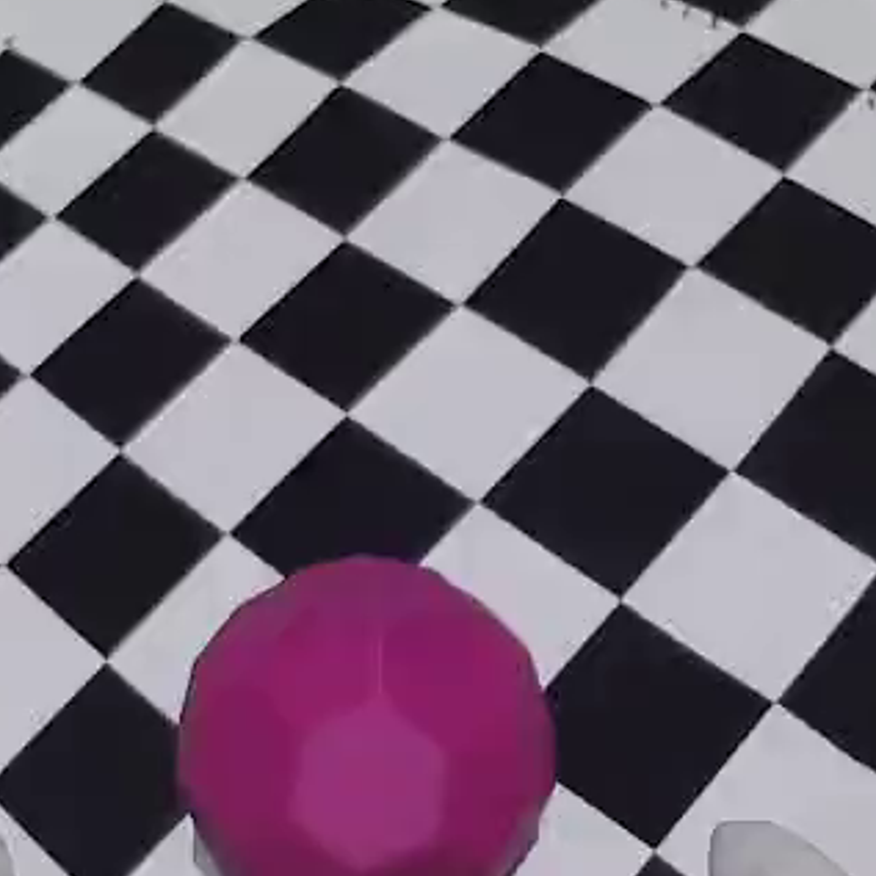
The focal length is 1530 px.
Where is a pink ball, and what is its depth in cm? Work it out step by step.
Pixel: (366, 728)
Endpoints: (189, 699), (546, 796)
Size in the image = √((546 - 189)² + (796 - 699)²) = 370 px
Real size ≈ 3.2 cm
Depth = focal length × real size / size in the image = 1530 × 3.2 / 370 = 13.2 cm
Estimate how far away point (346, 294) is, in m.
0.184
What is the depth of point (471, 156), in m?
0.193
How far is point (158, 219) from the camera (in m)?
0.193
